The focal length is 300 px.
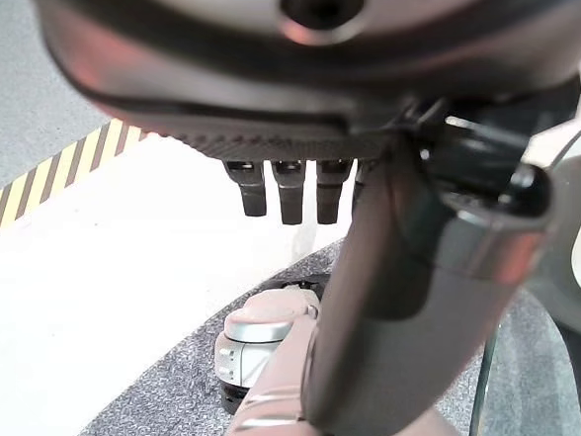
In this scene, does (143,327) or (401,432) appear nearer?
(401,432)

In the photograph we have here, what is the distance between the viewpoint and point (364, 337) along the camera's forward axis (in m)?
0.064

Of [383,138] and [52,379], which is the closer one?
[383,138]

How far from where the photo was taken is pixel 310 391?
0.087m

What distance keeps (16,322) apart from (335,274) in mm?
831

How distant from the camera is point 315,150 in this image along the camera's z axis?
3.26 inches

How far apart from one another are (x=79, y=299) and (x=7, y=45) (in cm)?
64.3

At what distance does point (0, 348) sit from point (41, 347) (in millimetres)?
87

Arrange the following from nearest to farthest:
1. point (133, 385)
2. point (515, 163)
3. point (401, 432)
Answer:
point (515, 163) → point (401, 432) → point (133, 385)

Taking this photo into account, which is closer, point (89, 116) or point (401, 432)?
point (401, 432)

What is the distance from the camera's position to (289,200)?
187mm

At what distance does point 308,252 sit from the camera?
647mm

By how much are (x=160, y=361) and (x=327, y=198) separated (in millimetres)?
608

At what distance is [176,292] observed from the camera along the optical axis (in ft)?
2.102

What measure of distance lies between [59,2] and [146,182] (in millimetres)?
707

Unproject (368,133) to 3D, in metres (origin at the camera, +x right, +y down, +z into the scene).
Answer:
(0.016, -0.017, 0.061)

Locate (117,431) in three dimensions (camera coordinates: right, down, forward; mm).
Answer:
(-341, 422, 594)

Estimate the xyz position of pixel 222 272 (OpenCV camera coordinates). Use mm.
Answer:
(-143, 118, 645)

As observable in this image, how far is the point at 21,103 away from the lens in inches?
29.43

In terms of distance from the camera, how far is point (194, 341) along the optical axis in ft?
2.032

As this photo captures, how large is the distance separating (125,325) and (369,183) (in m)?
0.707

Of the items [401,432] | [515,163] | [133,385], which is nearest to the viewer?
[515,163]

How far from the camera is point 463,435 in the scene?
32.8 centimetres
